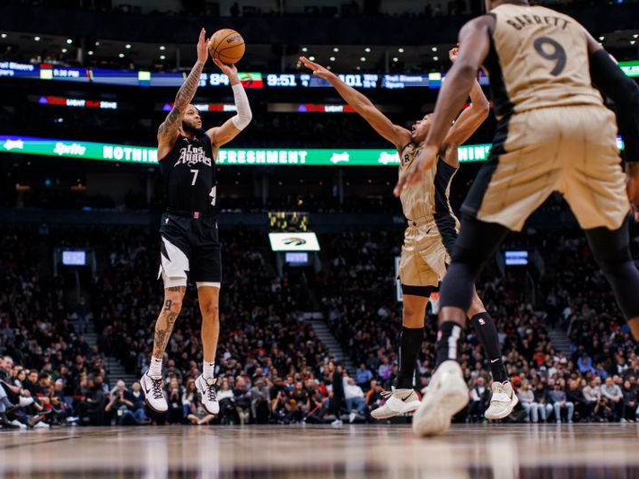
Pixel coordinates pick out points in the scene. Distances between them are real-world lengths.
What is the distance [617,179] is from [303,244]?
96.9 ft

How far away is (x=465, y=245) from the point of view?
3.65 meters

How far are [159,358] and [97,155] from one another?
2706 cm

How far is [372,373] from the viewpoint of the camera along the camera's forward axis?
2125 centimetres

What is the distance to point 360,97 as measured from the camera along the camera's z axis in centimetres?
635

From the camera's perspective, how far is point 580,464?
242 centimetres

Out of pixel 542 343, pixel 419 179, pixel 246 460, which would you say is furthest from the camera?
pixel 542 343

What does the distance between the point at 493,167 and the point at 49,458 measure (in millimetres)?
2213

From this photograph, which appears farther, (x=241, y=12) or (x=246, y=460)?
(x=241, y=12)

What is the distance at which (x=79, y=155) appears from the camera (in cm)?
3200

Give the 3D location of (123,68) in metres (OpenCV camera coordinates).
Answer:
(-8.77, -7.65, 35.66)

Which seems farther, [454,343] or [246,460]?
[454,343]

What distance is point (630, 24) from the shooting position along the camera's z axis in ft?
117

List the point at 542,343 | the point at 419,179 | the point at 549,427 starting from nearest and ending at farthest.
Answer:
the point at 419,179
the point at 549,427
the point at 542,343

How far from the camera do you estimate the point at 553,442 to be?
136 inches

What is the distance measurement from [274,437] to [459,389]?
1.41 meters

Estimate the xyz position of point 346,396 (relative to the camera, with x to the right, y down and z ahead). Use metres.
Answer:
(0.61, 3.54, 17.89)

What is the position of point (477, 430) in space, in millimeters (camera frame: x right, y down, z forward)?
(1106, 1332, 5566)

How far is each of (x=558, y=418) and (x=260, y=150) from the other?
19.6 metres

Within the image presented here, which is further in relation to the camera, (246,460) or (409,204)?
(409,204)

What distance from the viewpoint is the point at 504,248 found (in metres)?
32.9

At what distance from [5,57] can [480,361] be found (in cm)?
2377

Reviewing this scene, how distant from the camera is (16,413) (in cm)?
1404
